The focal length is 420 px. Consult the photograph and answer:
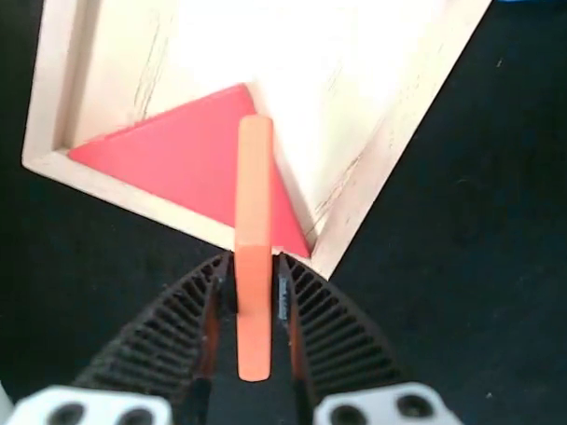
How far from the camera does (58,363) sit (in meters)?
0.199

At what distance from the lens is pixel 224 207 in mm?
157

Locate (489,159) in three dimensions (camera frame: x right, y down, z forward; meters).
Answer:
(0.074, -0.019, 0.153)

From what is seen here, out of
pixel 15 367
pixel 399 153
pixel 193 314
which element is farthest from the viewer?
pixel 15 367

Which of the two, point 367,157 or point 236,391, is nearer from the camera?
point 367,157

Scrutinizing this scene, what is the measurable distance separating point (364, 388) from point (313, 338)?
1.7cm

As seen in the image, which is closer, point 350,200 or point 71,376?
point 350,200

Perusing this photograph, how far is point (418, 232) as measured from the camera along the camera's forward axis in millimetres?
166

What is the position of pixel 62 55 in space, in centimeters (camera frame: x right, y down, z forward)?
(-7.2, -5.1, 13.7)

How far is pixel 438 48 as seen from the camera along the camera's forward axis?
13.3 centimetres

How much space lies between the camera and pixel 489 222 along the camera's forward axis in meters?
0.164

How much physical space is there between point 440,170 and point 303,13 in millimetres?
73

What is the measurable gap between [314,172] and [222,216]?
38mm

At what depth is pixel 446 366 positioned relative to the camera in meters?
0.196

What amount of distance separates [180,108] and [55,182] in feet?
0.194

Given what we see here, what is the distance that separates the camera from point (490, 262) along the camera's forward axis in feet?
0.564

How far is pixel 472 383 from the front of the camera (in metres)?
0.200
